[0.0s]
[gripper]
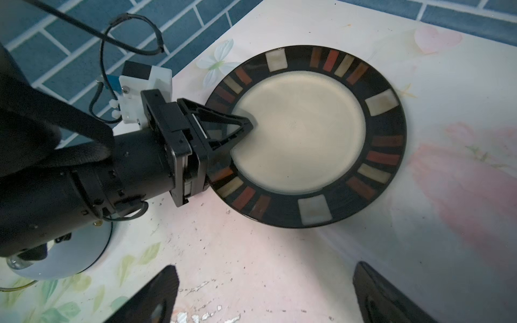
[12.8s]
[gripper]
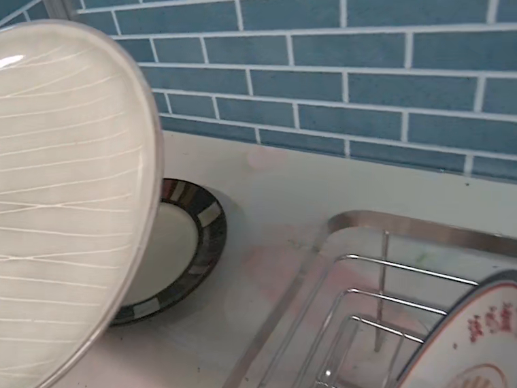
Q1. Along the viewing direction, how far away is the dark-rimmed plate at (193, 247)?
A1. ~49.9 cm.

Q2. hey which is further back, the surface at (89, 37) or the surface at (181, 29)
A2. The surface at (181, 29).

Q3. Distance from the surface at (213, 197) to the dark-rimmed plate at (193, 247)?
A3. ~6.4 cm.

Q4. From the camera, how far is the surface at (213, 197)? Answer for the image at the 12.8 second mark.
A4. ~53.5 cm.

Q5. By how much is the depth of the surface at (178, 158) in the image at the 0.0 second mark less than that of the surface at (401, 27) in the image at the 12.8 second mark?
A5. 39.0 cm.

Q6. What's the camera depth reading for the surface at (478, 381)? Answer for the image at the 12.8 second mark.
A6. ~25.7 cm.

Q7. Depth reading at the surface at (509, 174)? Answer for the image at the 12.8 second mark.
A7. ~56.4 cm.

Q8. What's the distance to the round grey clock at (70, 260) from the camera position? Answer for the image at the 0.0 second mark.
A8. ~20.4 cm.

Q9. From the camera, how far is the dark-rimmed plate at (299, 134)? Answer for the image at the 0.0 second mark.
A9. ~22.0 cm.

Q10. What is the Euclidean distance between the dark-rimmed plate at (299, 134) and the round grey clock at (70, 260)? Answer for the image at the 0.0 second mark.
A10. ~29.4 cm.

